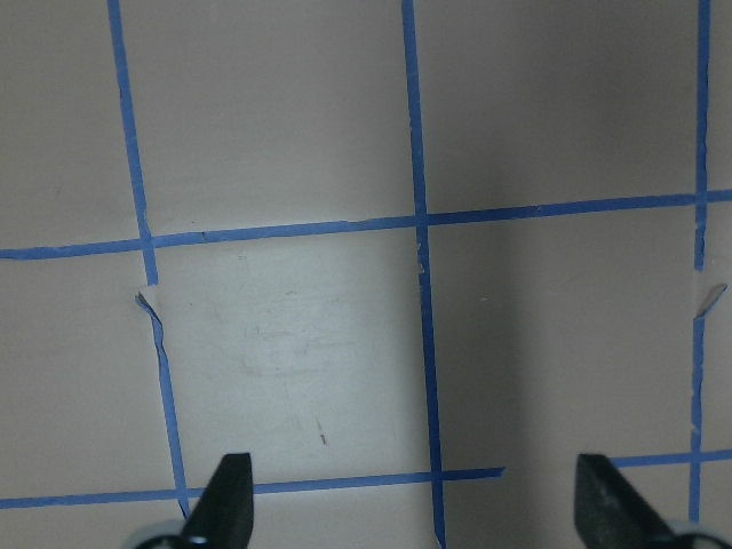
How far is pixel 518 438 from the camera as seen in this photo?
1.612 ft

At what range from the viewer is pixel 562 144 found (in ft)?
1.476

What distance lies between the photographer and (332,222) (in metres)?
0.461

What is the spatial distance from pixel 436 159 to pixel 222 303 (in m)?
0.227

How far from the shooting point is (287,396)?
0.486 m

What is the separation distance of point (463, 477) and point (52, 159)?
466 mm

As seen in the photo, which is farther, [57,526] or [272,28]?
[57,526]

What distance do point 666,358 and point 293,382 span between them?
339 mm

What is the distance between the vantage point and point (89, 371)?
484 millimetres

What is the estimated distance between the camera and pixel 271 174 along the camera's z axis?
1.491 feet

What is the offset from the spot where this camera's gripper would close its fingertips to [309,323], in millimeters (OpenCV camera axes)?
(-67, -14, 315)

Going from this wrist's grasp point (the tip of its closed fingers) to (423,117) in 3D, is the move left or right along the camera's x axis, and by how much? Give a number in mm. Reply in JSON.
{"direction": "right", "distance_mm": 33}

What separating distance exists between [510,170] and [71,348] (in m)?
0.423

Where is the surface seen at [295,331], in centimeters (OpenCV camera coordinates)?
(-6.8, 5.2, 47.7)

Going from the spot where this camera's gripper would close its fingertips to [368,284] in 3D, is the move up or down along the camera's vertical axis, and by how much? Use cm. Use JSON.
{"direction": "up", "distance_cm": 4.9}

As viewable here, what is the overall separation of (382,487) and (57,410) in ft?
1.021

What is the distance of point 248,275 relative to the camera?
0.469 metres

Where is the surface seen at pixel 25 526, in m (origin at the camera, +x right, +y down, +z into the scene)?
(-0.334, 0.245, 0.509)

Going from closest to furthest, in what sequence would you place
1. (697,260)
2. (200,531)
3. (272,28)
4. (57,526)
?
1. (200,531)
2. (272,28)
3. (697,260)
4. (57,526)

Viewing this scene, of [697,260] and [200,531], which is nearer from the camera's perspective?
[200,531]

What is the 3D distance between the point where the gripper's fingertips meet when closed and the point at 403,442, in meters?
0.347

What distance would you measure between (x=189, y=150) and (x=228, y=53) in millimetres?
87

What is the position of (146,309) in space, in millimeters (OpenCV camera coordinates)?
(-201, 32, 474)

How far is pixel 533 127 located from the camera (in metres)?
0.448

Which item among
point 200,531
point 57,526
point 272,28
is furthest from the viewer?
point 57,526

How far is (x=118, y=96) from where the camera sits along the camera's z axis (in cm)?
44.5

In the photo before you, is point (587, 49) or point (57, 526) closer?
point (587, 49)
